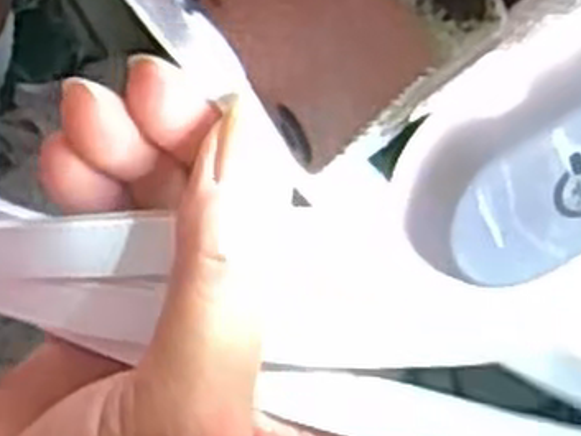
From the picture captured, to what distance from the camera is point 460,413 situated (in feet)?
0.857

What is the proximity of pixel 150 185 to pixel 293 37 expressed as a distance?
0.354ft

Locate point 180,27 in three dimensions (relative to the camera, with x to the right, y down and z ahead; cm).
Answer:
(-2.2, -3.8, 23.9)

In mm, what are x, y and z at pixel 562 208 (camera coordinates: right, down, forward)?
(39, -2, 184)

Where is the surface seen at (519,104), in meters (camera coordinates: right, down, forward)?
(0.032, -0.016, 0.175)

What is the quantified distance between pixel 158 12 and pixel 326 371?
8.1cm

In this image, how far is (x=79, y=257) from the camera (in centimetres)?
25.3

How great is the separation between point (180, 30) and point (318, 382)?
7.8 centimetres

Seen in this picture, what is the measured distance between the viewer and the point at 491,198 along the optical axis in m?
0.177

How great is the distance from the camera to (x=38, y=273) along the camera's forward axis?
257 mm

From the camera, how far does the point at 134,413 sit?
223mm

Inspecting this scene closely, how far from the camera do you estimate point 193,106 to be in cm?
24.3

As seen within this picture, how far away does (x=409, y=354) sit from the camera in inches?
10.05

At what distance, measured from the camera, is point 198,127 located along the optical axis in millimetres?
245

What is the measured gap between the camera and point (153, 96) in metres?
0.241

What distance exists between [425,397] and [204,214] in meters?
0.064
